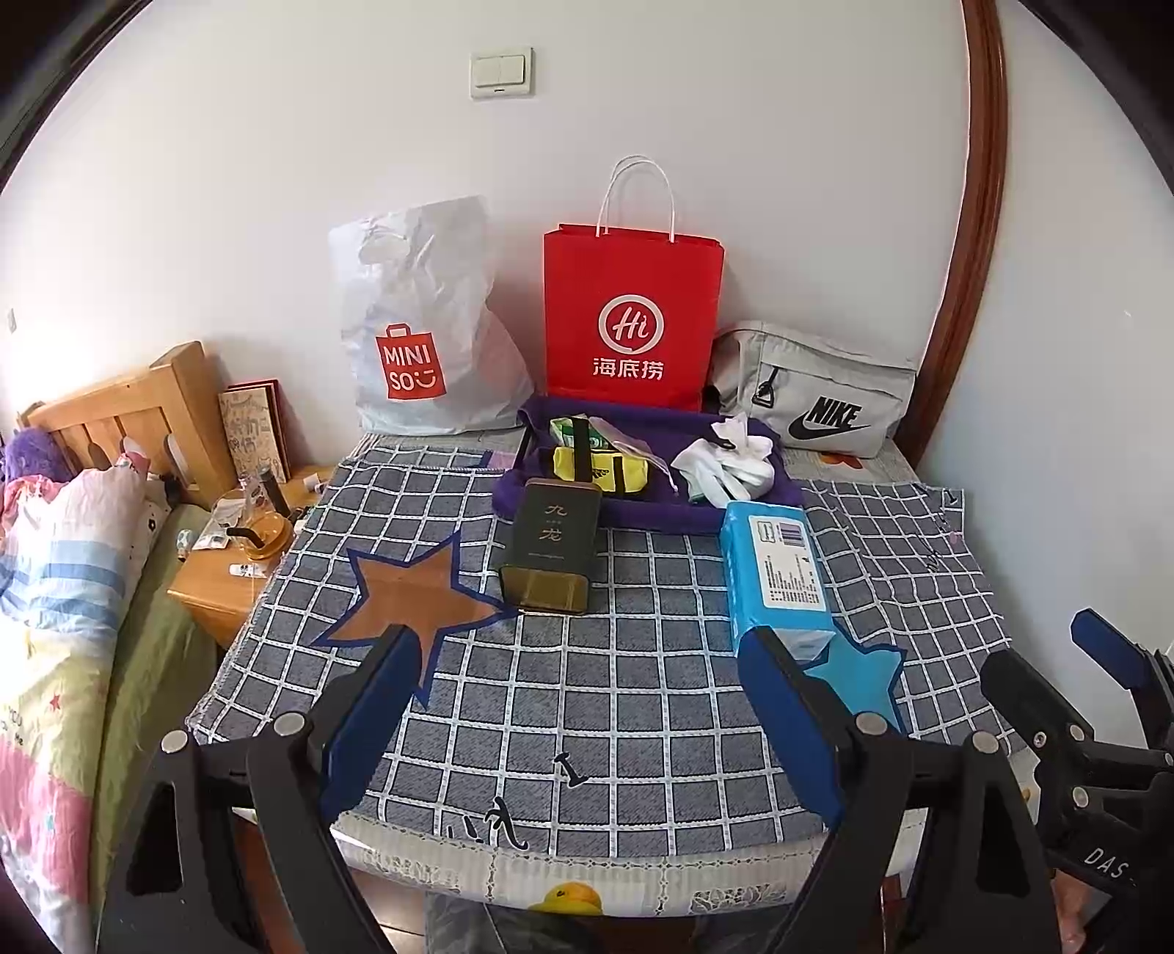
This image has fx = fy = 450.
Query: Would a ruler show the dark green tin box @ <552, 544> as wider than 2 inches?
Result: Yes
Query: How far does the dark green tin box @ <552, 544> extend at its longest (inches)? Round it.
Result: 5 inches
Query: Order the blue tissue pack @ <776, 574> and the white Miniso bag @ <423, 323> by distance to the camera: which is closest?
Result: The blue tissue pack
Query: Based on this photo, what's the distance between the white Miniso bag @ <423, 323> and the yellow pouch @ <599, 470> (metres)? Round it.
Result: 0.27 metres
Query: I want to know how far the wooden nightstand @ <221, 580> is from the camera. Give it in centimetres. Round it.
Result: 60 centimetres
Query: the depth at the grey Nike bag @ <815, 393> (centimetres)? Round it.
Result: 58 centimetres
